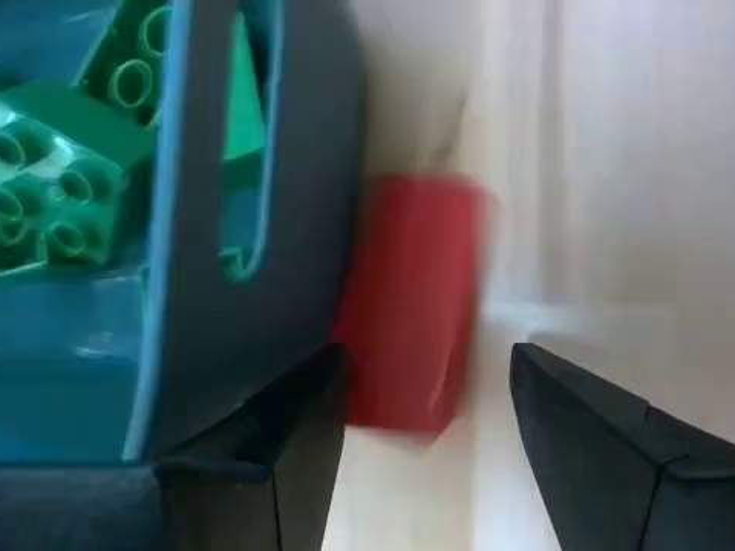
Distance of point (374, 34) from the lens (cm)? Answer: About 12.3 cm.
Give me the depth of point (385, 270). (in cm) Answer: About 11.0 cm.
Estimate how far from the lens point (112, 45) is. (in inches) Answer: About 5.4 in.
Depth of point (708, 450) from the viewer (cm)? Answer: About 5.8 cm.
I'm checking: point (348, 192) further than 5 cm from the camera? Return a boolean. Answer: True
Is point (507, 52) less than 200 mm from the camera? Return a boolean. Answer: True
